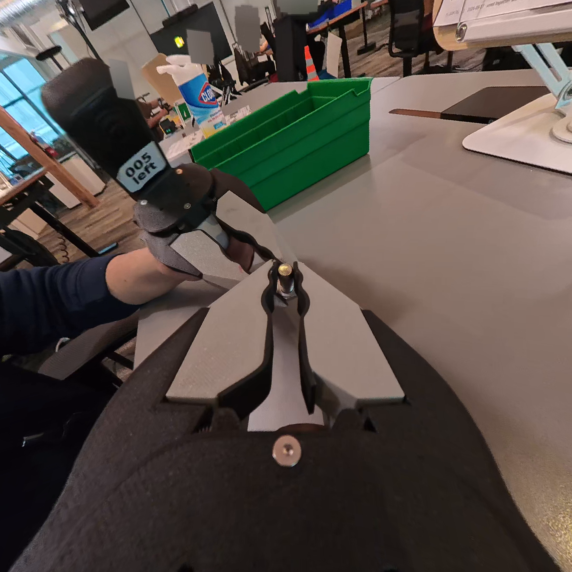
> Who is nearer to the camera, the spot at <434, 113> or the spot at <304, 100>?
spot at <434, 113>
> Who is nearer to the camera, the spot at <470, 15> or the spot at <452, 80>?
spot at <470, 15>
> Who is nearer to the camera, the spot at <327, 151> or the spot at <226, 224>?
spot at <226, 224>
> How much distance separates the camera from the spot at <466, 282>, in meters?
0.207
> Estimate the real-world distance between the spot at <434, 113> and the spot at <466, 282>. [meters]
0.402
> Measure the spot at <452, 80> to the spot at <226, 224>, straight line. [meters]
0.628
> what's the real distance the spot at <304, 100> to the spot at <327, 151>
[meters]
0.211
